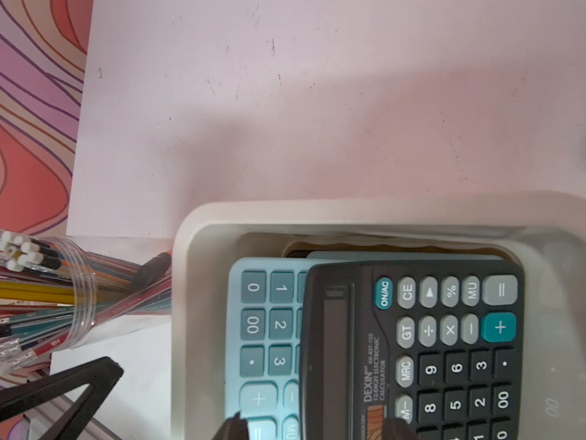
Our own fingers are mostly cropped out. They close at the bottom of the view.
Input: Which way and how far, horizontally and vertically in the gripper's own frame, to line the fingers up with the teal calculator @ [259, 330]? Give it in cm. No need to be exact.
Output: 4 cm left, then 2 cm down
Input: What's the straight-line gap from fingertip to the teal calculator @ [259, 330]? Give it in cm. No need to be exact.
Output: 9 cm
